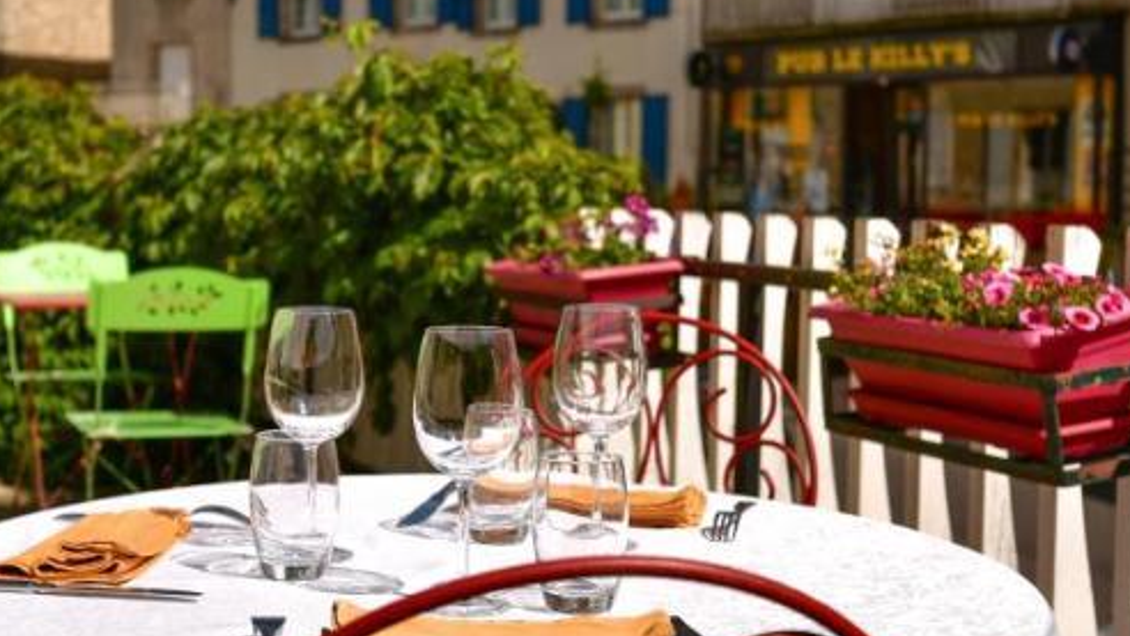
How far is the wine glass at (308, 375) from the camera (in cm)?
222.3
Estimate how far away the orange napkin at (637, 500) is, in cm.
250.0
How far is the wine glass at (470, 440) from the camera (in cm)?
210.9
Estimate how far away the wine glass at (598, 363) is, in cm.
220.5
